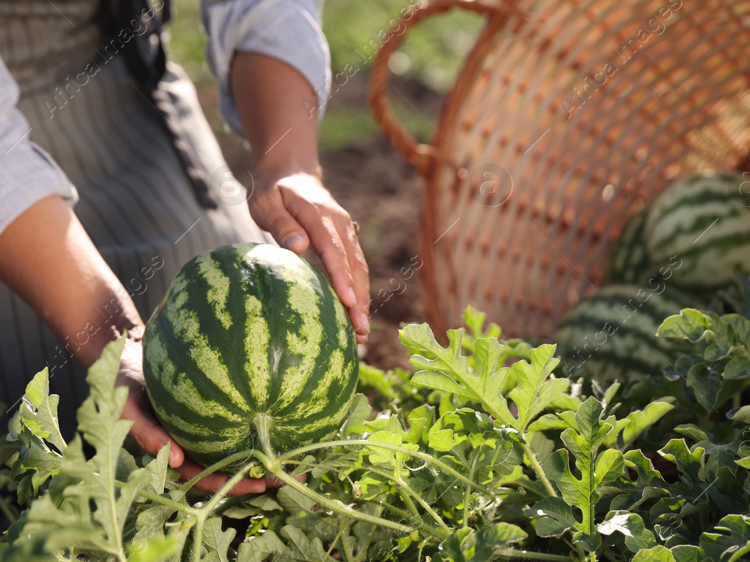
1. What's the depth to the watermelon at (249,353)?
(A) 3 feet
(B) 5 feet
(A) 3 feet
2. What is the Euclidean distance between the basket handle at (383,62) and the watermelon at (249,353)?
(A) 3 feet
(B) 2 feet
(B) 2 feet
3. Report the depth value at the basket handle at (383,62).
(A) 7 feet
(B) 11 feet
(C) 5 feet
(C) 5 feet
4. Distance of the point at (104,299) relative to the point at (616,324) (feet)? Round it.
2 feet.
